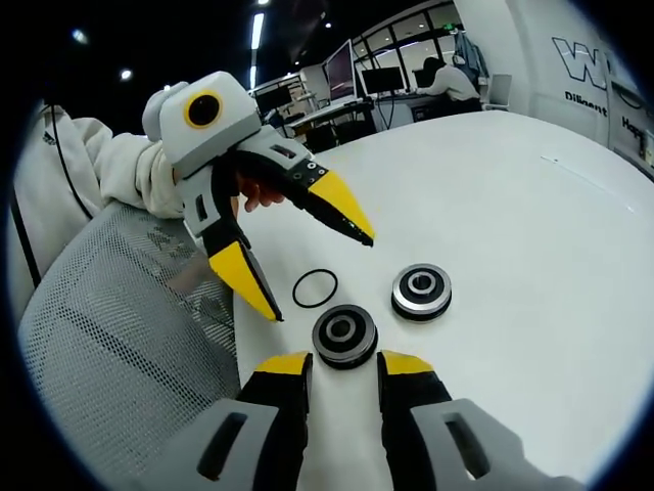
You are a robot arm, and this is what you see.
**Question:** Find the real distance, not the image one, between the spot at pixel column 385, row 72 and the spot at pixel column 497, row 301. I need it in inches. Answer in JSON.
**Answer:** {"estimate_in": 115.8}

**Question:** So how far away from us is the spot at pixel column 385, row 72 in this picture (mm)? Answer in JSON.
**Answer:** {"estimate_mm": 1947}

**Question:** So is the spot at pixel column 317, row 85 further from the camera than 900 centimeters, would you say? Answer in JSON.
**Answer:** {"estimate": false}

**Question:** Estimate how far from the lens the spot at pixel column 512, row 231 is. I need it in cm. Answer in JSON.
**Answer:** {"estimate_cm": 16.2}

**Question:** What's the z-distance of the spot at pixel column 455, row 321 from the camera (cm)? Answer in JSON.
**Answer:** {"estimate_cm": 12.7}

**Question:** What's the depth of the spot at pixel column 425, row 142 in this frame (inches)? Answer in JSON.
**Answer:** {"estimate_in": 16.4}

